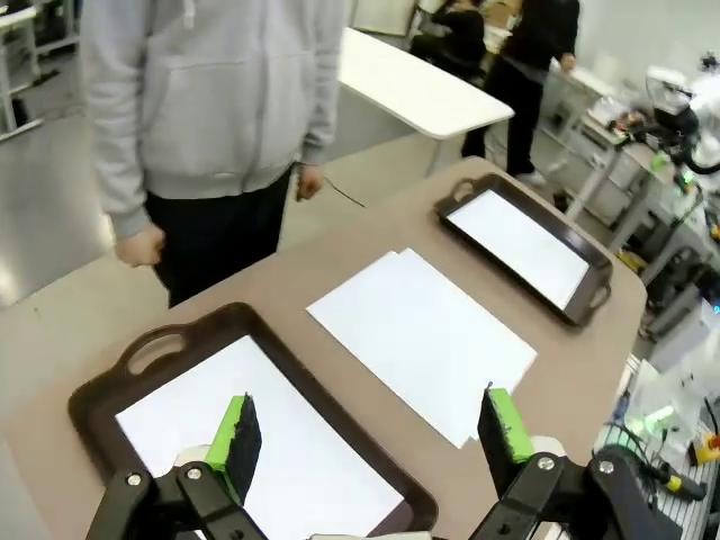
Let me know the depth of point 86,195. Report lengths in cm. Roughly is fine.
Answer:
Roughly 182 centimeters from the viewpoint.
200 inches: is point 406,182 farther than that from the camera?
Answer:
No.
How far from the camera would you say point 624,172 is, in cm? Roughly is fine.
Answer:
Approximately 302 centimeters.
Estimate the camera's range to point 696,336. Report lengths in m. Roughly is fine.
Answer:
1.55 meters, roughly.
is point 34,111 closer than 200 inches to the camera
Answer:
Yes.
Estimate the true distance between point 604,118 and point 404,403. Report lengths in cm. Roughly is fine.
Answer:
Roughly 193 centimeters.
